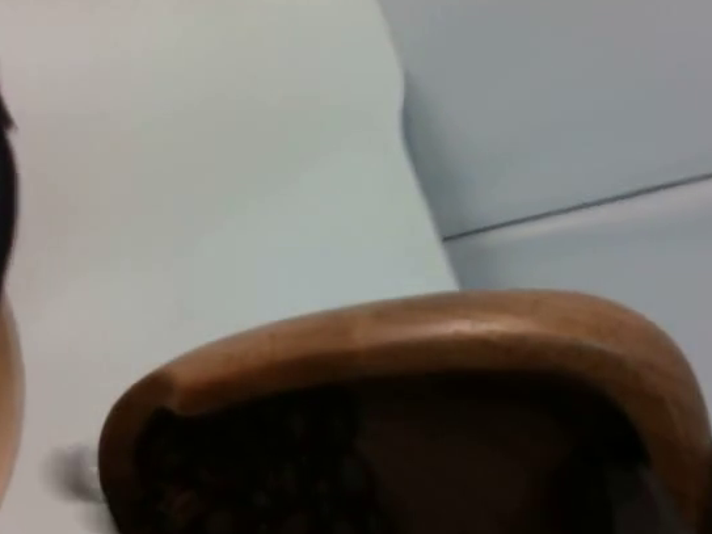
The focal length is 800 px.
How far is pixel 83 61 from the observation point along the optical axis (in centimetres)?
43.1

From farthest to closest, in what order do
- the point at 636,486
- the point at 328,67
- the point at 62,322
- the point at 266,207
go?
1. the point at 328,67
2. the point at 266,207
3. the point at 62,322
4. the point at 636,486

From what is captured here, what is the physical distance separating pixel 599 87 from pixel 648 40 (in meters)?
0.041

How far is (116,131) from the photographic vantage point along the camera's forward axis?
0.438m

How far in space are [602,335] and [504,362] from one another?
12 millimetres

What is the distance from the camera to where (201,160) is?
47.2 cm

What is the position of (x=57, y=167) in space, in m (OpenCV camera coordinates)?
(-0.152, -0.051, 0.413)

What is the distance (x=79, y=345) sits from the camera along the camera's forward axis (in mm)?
406

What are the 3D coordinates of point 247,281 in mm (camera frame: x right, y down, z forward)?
(-66, 9, 481)

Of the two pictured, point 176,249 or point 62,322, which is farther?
point 176,249

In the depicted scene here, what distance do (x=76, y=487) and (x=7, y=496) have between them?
0.109 feet

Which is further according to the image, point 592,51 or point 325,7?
point 325,7

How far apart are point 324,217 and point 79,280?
0.569ft

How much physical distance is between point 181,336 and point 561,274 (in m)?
0.281

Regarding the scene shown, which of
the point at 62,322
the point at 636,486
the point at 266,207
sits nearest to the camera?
the point at 636,486

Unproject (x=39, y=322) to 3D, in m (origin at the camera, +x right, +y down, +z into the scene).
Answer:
(-0.155, 0.027, 0.395)

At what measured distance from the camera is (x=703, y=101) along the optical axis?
48.3cm

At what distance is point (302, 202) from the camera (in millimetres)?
519

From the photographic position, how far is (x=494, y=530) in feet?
0.395

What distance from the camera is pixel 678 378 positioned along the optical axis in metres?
0.100

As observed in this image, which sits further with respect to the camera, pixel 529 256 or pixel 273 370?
pixel 529 256

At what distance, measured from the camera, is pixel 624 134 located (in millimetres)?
517

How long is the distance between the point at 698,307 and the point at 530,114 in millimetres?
169
